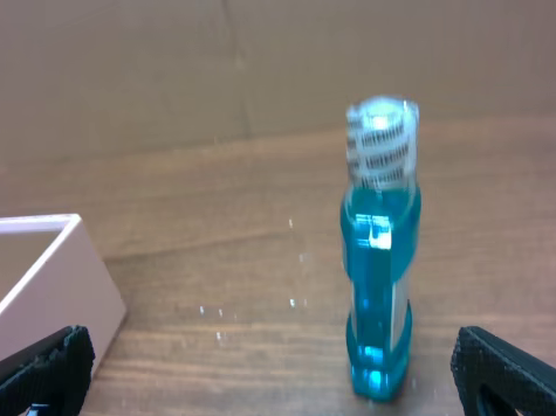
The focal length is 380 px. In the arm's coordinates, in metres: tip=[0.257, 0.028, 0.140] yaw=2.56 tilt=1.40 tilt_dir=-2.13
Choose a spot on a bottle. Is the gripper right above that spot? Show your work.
Bottle: at (381, 206)
Going straight down, the gripper lands: below the image
Gap right in the image ≈ 0.049 m
Gap up in the image ≈ 0.084 m
Image right, in the arm's axes = (cos(yaw), sin(yaw)) = (cos(2.56), sin(2.56)) = (-0.836, 0.549)
Image up, in the arm's axes = (-sin(yaw), cos(yaw)) = (-0.549, -0.836)
Move = gap right × image right + gap up × image up = 0.049 × (-0.836, 0.549) + 0.084 × (-0.549, -0.836) = (-0.087, -0.043) m
Target = tip + move = (0.257, 0.028) + (-0.087, -0.043) = (0.170, -0.015) m
Distance to move = √((-0.087)² + (-0.043)²) = 0.097 m
Lined up (within 0.02 m)? 0.097 ≥ 0.02, so no
